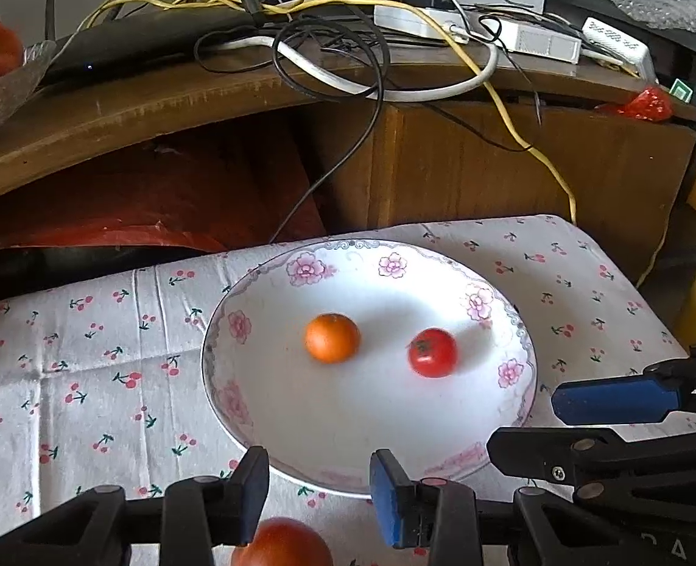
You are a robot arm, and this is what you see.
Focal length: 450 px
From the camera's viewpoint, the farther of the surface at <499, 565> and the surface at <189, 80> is the surface at <189, 80>.
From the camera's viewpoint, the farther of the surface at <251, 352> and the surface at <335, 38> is the surface at <335, 38>.
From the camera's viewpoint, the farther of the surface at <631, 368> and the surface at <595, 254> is the surface at <595, 254>.
